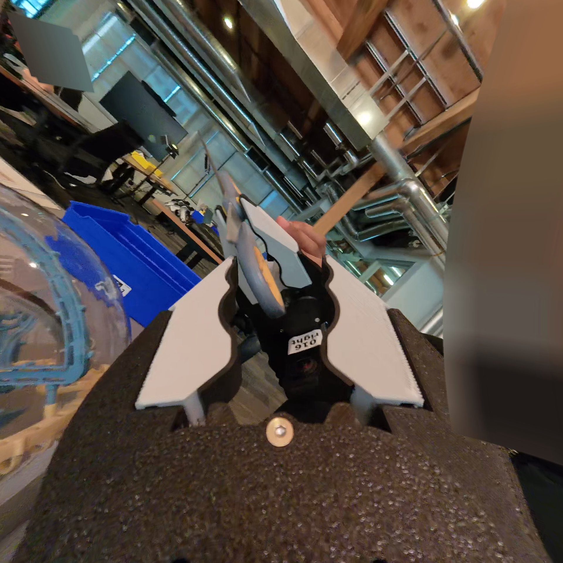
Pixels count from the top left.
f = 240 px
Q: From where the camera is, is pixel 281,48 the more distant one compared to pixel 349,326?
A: Yes.
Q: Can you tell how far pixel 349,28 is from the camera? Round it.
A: About 2.2 m from the camera.
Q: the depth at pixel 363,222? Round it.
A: I'd say 4.0 m.
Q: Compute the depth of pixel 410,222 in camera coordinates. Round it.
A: I'd estimate 2.7 m.
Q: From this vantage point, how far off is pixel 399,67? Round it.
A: Pixel 399,67 sits about 2.5 m away.
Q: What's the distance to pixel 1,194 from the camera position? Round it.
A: Roughly 0.1 m.
